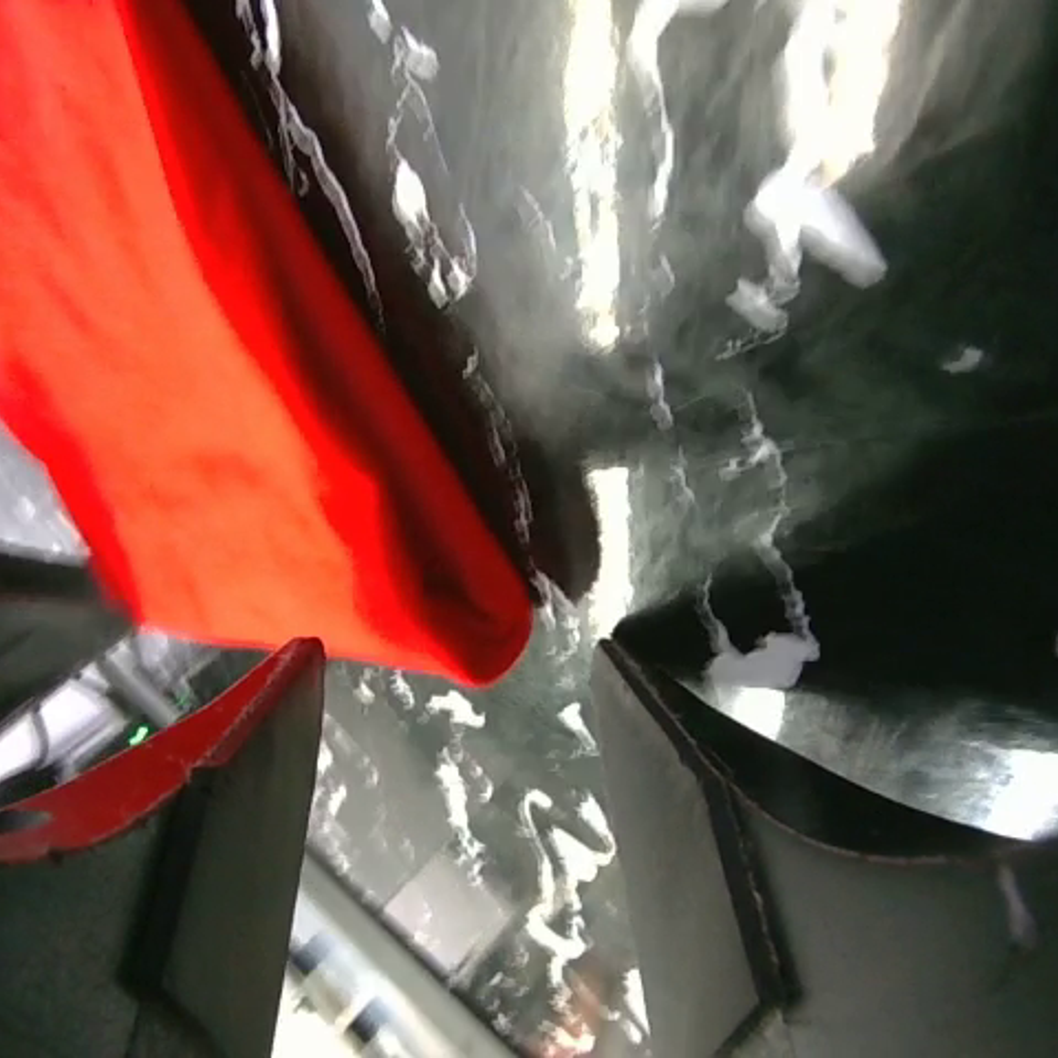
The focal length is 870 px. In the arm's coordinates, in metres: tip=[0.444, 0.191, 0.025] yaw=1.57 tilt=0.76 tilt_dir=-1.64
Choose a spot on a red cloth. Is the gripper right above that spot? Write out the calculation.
Red cloth: at (49, 166)
Going straight down, the gripper lands at: (457, 650)
Gap right in the picture ≈ -0.113 m
Gap up in the picture ≈ 0.050 m
Picture right, in the arm's axes = (cos(yaw), sin(yaw)) = (cos(1.57), sin(1.57)) = (0.001, 1.000)
Picture up, in the arm's axes = (-sin(yaw), cos(yaw)) = (-1.000, 0.001)
Move = gap right × picture right + gap up × picture up = -0.113 × (0.001, 1.000) + 0.050 × (-1.000, 0.001) = (-0.050, -0.113) m
Goal = tip + move = (0.444, 0.191) + (-0.050, -0.113) = (0.394, 0.078) m
Distance to move = √((-0.050)² + (-0.113)²) = 0.124 m
Lined up (within 0.02 m)? 0.124 ≥ 0.02, so no
